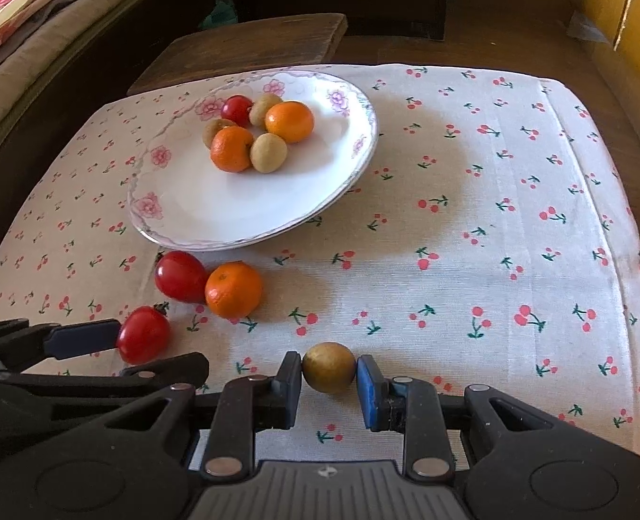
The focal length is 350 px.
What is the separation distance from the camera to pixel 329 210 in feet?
0.749

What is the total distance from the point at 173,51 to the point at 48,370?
0.463 meters

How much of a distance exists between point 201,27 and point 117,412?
2.895ft

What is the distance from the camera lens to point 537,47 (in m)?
0.737

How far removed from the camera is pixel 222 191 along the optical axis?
0.249 metres

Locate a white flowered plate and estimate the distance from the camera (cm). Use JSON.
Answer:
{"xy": [210, 217], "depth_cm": 23.7}

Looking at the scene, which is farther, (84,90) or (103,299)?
(84,90)

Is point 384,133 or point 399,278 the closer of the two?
point 399,278

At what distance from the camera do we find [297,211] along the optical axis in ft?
0.727

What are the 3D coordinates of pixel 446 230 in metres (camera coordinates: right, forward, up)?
(0.076, 0.205, 0.018)

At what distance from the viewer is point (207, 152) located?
27.3 centimetres

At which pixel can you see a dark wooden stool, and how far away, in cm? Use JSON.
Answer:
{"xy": [248, 47], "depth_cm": 38.3}

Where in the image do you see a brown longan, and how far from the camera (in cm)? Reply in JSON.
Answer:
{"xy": [328, 367], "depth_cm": 13.8}

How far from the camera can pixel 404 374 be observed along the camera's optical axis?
169 millimetres

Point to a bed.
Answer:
[16, 47]

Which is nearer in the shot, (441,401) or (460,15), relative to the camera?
(441,401)

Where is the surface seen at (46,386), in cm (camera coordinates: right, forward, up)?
(-10.1, 9.4, -4.4)

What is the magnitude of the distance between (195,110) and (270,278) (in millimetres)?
180

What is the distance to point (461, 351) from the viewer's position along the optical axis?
0.550ft

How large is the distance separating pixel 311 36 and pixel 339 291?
13.32 inches

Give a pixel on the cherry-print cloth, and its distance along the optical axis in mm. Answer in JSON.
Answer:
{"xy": [489, 236], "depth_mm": 196}

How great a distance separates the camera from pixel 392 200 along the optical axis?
0.224 metres
